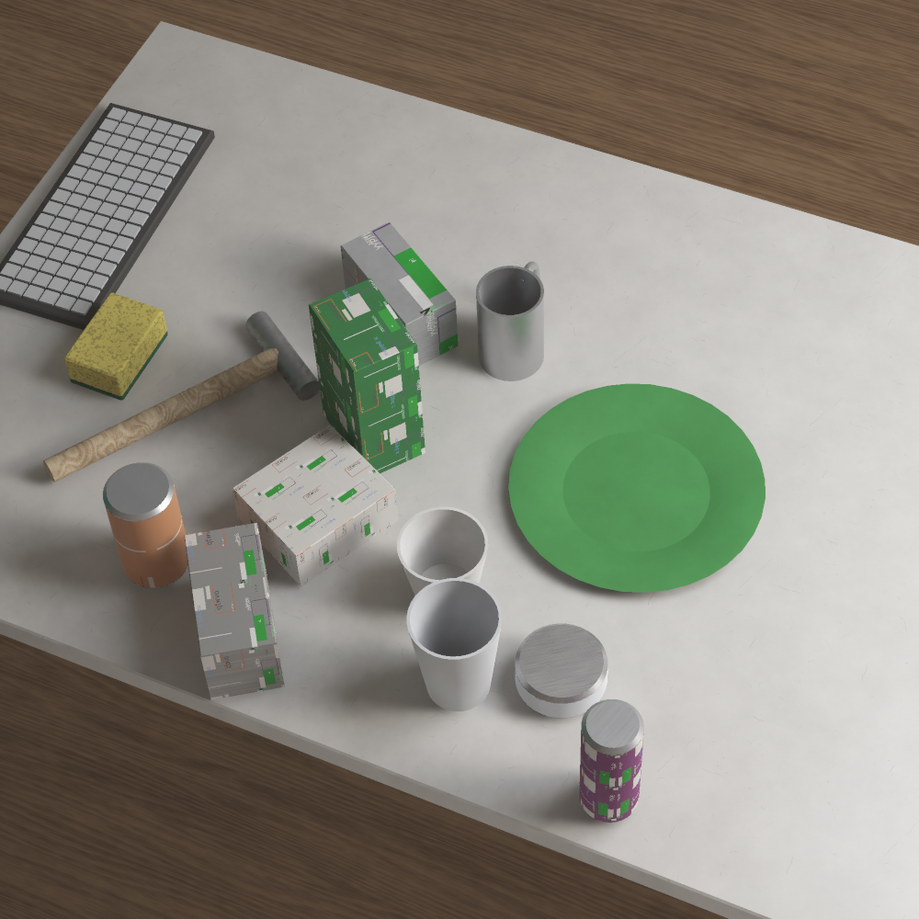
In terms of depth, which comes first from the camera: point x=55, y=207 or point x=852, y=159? point x=55, y=207
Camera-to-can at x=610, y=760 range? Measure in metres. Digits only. 1.83
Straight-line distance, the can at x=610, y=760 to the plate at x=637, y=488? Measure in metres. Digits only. 0.38
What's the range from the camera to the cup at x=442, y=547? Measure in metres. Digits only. 2.07
